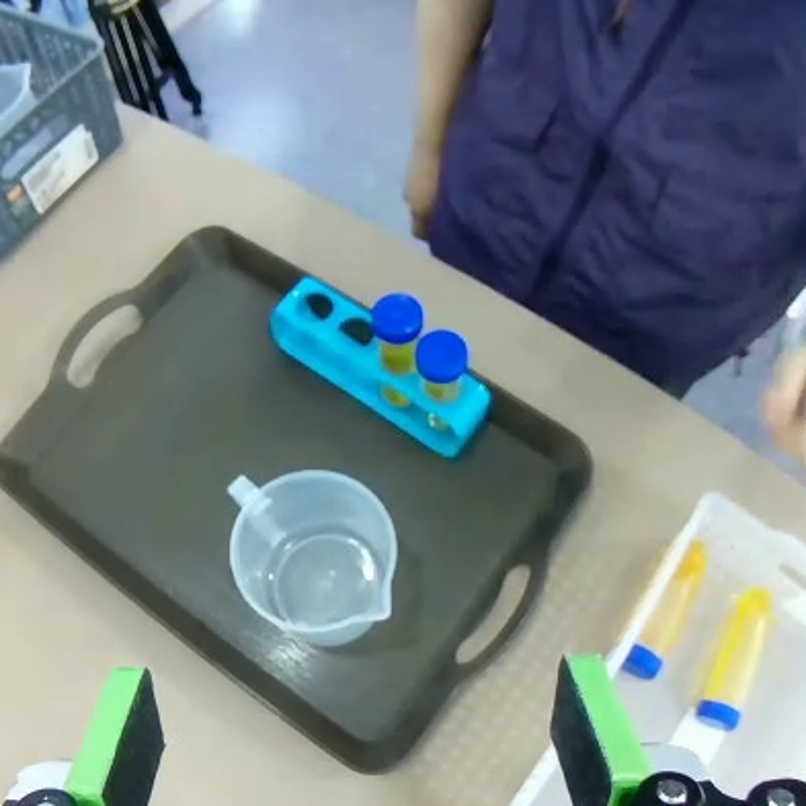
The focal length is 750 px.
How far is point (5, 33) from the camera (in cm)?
67.0
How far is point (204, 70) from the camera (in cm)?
200.0
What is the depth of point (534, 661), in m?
0.51
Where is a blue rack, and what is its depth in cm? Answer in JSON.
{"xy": [318, 325], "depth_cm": 53.9}
